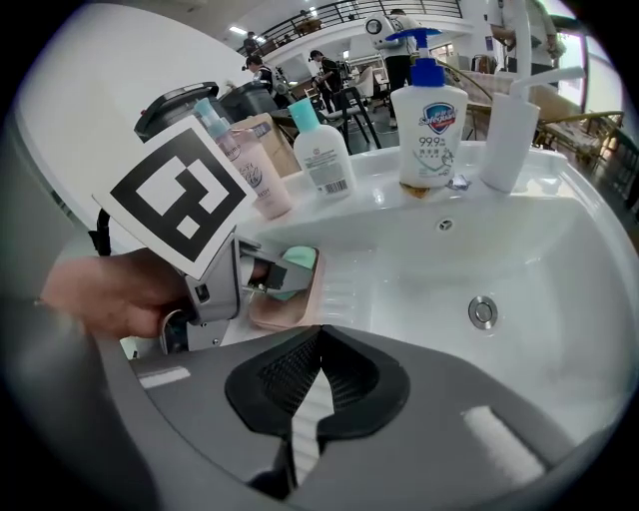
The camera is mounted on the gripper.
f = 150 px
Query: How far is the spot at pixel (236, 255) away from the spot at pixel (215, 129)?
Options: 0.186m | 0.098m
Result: 0.186m
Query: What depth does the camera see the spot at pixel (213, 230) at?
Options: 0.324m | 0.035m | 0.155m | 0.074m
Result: 0.074m
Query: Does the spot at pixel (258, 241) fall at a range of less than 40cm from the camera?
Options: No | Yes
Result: Yes
